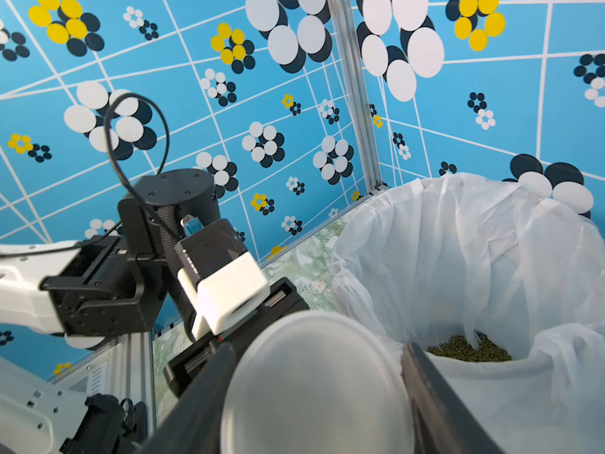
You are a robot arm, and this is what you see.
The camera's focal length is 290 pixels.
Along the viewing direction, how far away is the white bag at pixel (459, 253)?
about 39.8 cm
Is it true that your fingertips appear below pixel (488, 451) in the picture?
no
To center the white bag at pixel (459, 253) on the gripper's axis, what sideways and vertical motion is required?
20.2 cm right, 15.6 cm down
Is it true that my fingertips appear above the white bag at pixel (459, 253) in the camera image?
no
